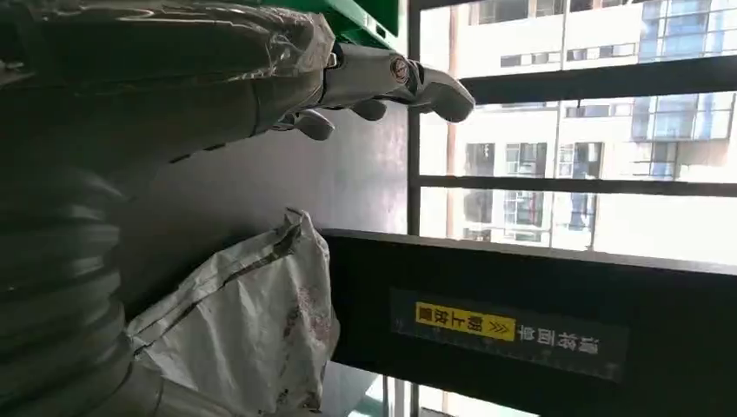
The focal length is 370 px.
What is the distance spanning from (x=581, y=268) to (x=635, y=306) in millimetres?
48

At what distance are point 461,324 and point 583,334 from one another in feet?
0.344

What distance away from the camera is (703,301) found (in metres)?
0.281

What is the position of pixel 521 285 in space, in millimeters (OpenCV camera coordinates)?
(132, 68, 335)

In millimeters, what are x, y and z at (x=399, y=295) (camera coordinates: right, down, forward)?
(25, 89, 385)

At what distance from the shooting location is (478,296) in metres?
0.351

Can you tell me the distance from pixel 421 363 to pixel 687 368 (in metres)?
0.219

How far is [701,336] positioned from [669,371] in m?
0.036

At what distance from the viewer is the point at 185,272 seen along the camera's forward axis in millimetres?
262

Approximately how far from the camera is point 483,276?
349 millimetres

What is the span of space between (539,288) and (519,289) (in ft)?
0.055

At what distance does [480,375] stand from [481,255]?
0.115m

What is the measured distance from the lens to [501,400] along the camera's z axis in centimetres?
34.5

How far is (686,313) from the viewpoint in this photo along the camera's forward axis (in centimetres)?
28.5

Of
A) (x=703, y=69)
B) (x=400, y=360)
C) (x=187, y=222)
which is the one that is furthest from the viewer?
(x=703, y=69)

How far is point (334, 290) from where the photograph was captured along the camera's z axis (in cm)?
41.8

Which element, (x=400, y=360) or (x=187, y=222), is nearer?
(x=187, y=222)

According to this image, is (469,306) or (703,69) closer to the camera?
(469,306)

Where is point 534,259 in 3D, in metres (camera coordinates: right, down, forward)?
(0.143, 0.044, 0.331)

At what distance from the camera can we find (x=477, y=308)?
352mm

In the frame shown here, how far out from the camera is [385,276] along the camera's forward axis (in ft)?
1.282

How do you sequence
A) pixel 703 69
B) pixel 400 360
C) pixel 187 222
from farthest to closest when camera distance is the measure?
pixel 703 69
pixel 400 360
pixel 187 222

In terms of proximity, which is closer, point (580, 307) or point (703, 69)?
point (580, 307)
